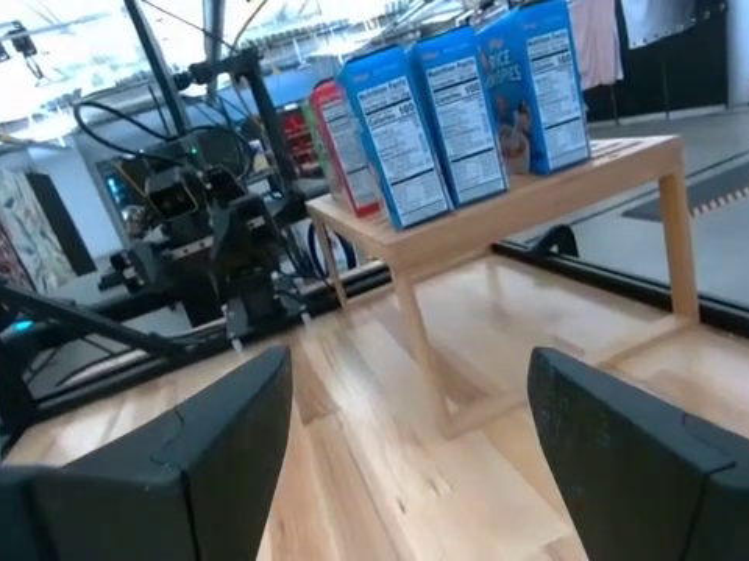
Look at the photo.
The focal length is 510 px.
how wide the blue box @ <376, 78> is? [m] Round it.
~0.05 meters
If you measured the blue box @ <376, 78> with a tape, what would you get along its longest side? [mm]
~121 millimeters
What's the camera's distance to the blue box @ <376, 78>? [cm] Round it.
~35 centimeters
